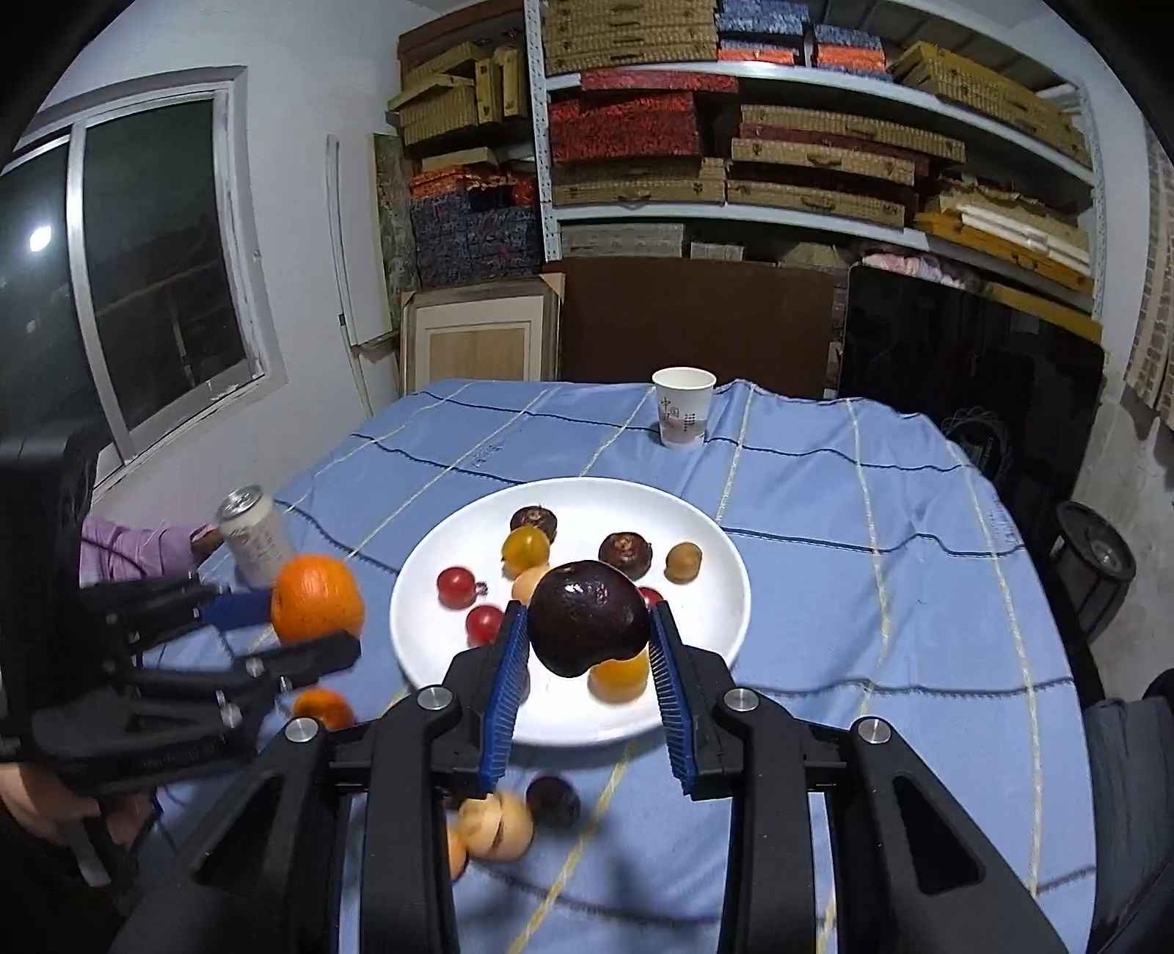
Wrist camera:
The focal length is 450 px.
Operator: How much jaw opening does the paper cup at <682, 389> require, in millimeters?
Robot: 59
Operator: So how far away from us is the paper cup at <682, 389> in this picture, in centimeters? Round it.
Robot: 48
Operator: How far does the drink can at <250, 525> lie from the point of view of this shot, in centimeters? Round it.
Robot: 33
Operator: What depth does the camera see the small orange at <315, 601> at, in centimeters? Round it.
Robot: 15
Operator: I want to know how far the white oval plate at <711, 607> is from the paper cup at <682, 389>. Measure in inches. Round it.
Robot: 10
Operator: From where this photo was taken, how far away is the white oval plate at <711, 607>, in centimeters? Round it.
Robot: 31
